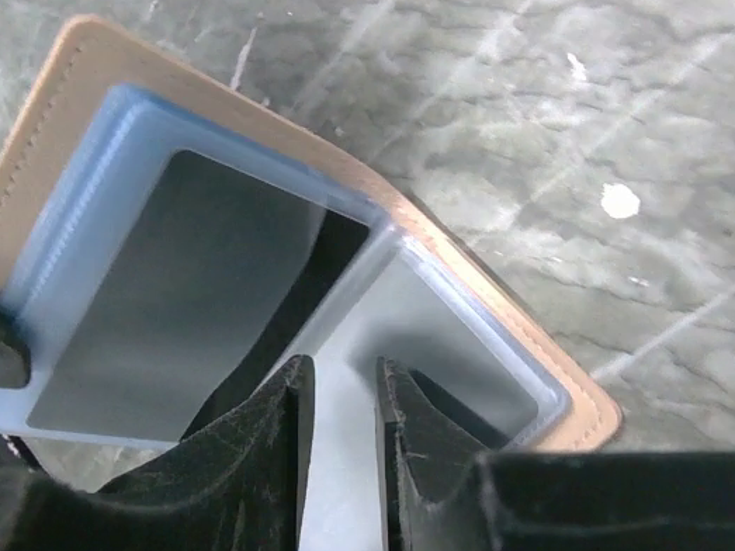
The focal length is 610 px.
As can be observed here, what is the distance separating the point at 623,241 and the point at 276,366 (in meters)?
0.097

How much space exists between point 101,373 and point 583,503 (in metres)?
0.139

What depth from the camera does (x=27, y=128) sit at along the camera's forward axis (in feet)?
0.370

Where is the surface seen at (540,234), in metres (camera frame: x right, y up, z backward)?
(0.039, 0.009, -0.138)

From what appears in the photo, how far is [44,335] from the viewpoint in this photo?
5.31 inches

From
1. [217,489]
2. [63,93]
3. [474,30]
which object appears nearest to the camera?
[217,489]

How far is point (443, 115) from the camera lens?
14.9cm

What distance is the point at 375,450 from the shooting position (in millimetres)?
161

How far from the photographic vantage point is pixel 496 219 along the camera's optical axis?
144 millimetres

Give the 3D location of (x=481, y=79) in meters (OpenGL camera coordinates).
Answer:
(0.027, 0.046, -0.143)

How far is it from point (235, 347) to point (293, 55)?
3.29 inches

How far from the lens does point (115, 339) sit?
143 mm

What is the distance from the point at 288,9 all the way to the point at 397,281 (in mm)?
84

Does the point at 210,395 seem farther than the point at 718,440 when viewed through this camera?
Yes

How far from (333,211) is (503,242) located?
0.041m

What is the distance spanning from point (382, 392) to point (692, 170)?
0.075 metres

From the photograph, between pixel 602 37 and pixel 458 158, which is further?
pixel 458 158

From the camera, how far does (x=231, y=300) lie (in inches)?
5.91

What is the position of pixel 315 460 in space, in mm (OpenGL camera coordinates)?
(-15, -53, -174)

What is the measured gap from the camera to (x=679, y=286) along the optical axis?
122 mm

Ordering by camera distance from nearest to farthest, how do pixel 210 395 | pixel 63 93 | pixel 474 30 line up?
1. pixel 63 93
2. pixel 474 30
3. pixel 210 395

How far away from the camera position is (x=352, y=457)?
16.6cm
